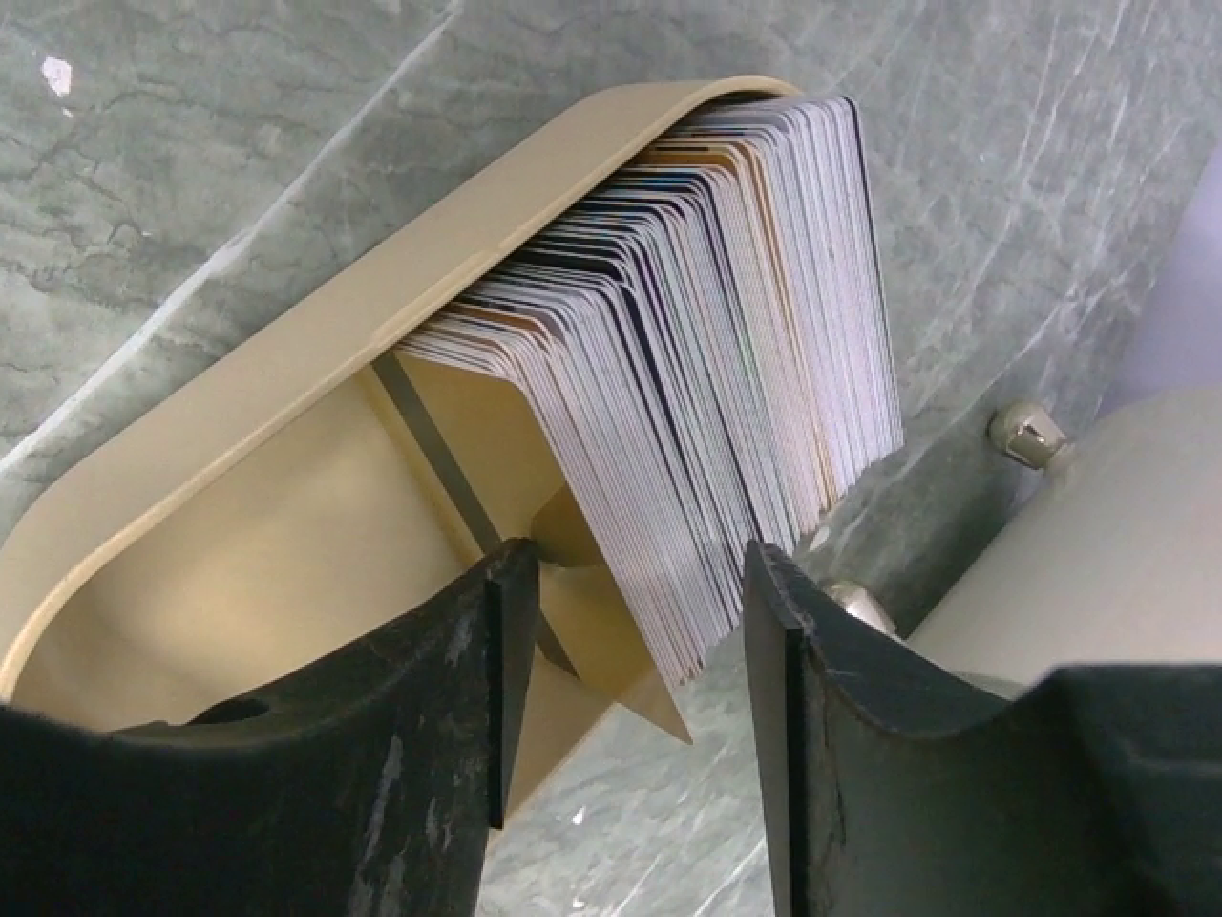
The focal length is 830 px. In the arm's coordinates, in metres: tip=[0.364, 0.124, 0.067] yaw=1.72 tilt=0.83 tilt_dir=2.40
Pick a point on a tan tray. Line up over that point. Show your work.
Tan tray: pixel (254, 526)
Going straight down, the gripper lands at: (638, 557)
Offset right in the image ≈ -0.050 m
Offset up in the image ≈ 0.001 m
Image right, in the arm's axes = (cos(yaw), sin(yaw)) = (cos(1.72), sin(1.72)) = (-0.149, 0.989)
Image up, in the arm's axes = (-sin(yaw), cos(yaw)) = (-0.989, -0.149)
Move = offset right × image right + offset up × image up = -0.050 × (-0.149, 0.989) + 0.001 × (-0.989, -0.149) = (0.006, -0.050) m
Target = tip + move = (0.364, 0.124) + (0.006, -0.050) = (0.370, 0.074) m
Length of the move = √(0.006² + (-0.050)²) = 0.050 m
Lined up to begin with (within 0.02 m)? 0.050 ≥ 0.02, so no
